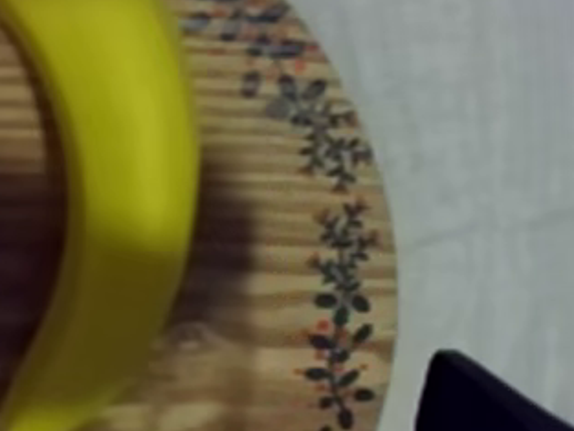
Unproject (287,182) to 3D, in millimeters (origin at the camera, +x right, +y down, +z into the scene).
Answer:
(0, -11, 229)

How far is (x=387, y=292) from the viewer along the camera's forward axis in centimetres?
25.2

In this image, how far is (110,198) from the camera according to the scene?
0.177 metres

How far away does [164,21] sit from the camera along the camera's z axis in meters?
0.176

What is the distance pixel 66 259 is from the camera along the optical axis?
0.184 m

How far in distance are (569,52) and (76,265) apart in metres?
0.223

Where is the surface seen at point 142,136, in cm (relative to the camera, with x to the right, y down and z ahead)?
(-3.6, -2.0, 17.4)

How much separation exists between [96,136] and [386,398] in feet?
0.527

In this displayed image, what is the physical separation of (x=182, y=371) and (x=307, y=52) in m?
0.112

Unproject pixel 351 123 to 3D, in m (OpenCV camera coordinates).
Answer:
(0.021, -0.030, 0.234)

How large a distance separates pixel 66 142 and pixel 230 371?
0.102 m

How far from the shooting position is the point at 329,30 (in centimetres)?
23.5

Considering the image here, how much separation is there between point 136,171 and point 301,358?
0.331ft

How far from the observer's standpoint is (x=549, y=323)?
30.4 cm

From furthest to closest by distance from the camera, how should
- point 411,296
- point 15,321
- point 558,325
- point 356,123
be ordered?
point 558,325
point 411,296
point 356,123
point 15,321

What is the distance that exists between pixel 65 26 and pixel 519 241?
20.4 cm

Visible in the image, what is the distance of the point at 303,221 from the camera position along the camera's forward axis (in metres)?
0.235

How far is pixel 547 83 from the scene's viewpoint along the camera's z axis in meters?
0.281

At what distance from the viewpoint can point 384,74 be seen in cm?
24.7

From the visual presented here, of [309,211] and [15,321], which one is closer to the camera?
[15,321]

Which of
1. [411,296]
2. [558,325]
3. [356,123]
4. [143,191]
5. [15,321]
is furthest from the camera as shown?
[558,325]

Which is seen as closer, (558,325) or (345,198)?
(345,198)

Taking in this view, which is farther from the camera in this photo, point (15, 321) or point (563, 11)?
point (563, 11)
